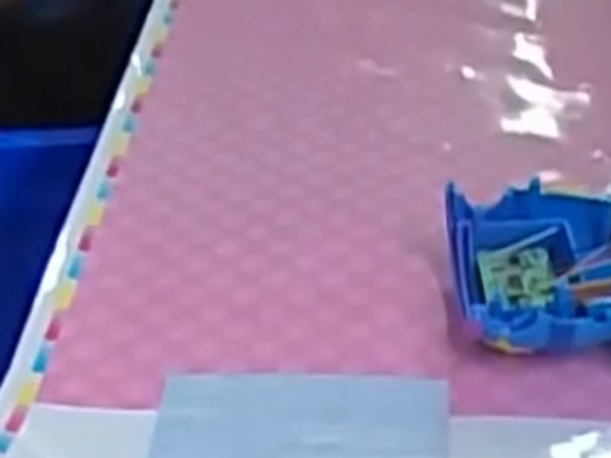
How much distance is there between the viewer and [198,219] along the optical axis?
1.940ft

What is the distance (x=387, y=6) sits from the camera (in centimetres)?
78.5

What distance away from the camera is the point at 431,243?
22.17 inches

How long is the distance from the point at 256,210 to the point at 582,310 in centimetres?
17.3

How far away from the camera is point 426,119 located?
2.213 feet

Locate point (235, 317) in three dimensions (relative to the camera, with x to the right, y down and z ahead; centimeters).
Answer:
(-2.8, 3.6, 53.5)

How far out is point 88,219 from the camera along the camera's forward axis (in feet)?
1.949

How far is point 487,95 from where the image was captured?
2.282ft

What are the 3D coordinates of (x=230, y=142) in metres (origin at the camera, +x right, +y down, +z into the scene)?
(-0.036, -0.042, 0.644)

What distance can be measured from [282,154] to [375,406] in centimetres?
18.4

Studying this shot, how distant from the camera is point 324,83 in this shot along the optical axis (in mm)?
698

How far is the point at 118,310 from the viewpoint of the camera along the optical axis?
1.769 ft

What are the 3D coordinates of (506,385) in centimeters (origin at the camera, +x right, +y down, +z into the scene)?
(7.9, 6.1, 49.8)

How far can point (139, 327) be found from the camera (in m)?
0.533
